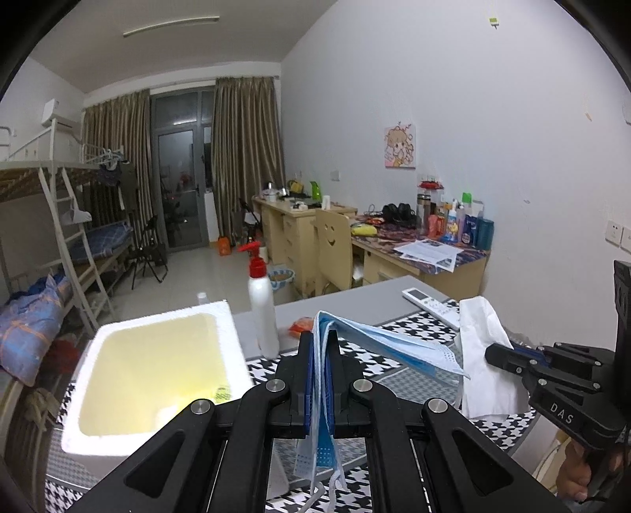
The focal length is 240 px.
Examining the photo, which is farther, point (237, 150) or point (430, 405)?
point (237, 150)

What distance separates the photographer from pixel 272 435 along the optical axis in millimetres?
61

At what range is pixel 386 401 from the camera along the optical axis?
66 millimetres

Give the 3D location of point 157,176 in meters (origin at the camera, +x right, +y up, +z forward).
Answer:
(-2.447, 1.507, 2.902)

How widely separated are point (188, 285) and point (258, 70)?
136.17 inches

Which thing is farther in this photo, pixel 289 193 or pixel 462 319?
pixel 289 193

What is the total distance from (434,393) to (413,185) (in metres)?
1.391

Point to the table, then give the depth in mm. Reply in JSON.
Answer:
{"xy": [355, 300], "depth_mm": 587}

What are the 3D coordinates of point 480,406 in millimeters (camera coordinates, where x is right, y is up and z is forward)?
(136, -110, 147)

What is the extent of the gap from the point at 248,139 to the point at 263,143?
0.249 meters

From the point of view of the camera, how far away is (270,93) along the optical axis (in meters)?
3.025

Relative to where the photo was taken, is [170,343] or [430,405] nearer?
[430,405]

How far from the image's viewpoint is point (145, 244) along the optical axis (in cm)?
265.3

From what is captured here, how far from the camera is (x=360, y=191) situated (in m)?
1.944

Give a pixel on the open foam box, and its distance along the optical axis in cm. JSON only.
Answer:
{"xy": [157, 367], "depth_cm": 22.9}

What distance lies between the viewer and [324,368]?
0.090 m

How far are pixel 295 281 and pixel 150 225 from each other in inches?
69.52

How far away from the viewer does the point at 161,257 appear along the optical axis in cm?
276.6

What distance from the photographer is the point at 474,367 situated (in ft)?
0.532
